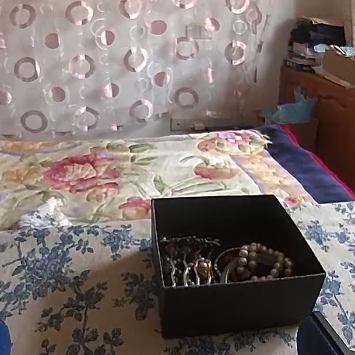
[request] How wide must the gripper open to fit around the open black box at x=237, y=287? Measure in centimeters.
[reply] 14.2 centimeters
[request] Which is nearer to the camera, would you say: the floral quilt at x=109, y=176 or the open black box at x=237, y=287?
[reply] the open black box
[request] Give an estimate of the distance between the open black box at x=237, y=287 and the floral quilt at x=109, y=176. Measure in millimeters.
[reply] 985 millimeters
